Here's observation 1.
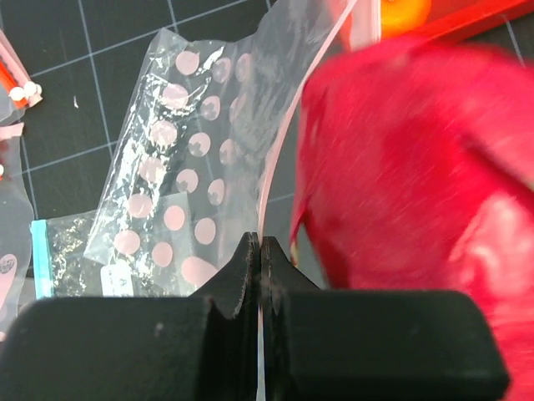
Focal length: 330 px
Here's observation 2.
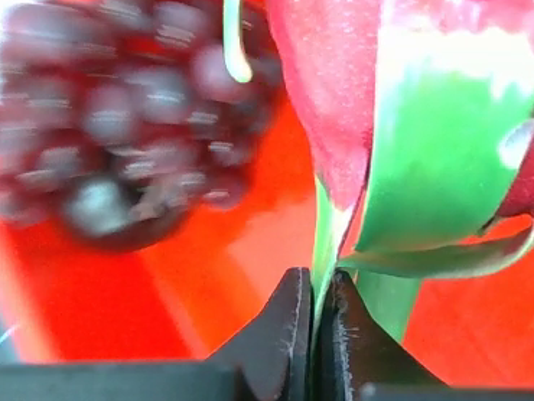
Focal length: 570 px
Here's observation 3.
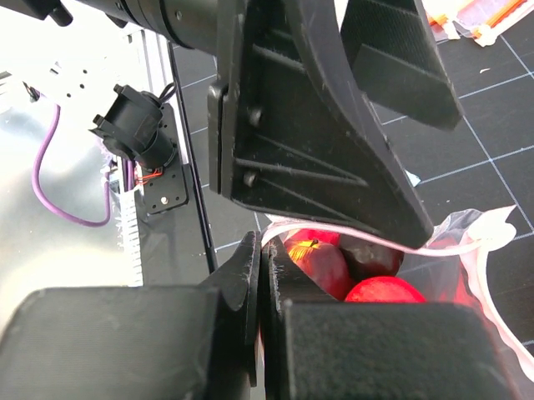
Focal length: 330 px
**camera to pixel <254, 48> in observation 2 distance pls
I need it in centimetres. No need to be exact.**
Roughly 23 centimetres

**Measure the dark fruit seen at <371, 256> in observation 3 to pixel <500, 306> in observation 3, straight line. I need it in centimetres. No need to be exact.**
Roughly 20 centimetres

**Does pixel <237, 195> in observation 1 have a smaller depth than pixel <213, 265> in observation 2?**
No

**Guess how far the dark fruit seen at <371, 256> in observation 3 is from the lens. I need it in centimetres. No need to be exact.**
Roughly 30 centimetres

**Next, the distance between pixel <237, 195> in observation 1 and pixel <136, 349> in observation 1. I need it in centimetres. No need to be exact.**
Roughly 31 centimetres

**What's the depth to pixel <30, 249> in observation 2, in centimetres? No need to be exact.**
Roughly 27 centimetres

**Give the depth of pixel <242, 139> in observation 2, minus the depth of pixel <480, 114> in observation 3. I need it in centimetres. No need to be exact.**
-20 centimetres

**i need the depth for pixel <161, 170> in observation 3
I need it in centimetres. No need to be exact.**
Roughly 52 centimetres

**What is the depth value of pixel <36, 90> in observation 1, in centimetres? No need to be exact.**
Roughly 37 centimetres

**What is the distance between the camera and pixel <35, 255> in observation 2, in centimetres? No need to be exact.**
Roughly 27 centimetres

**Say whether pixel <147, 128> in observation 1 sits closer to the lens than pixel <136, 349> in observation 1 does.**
No

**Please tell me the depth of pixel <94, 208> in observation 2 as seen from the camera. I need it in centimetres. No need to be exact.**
Roughly 26 centimetres

